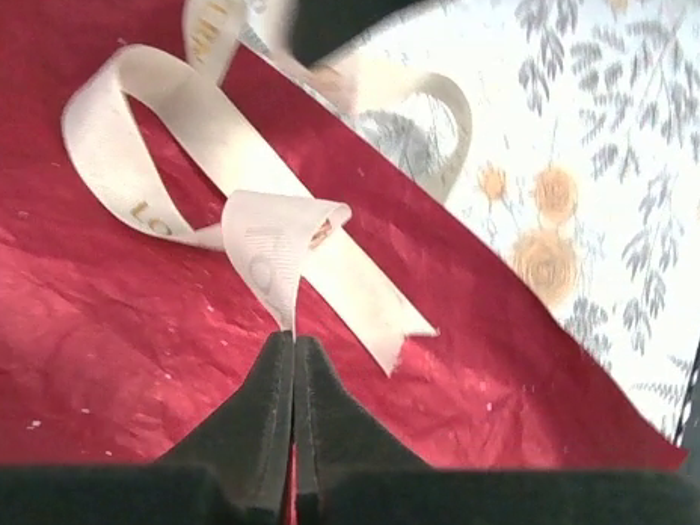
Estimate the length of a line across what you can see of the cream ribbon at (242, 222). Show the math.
Actual size ≈ 16.3 cm
Edge pixels: (91, 81), (394, 364)
Size in the image = √((394 − 91)² + (364 − 81)²) = 415 px
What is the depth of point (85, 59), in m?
0.249
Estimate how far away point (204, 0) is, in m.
0.287
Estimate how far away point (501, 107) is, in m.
0.341
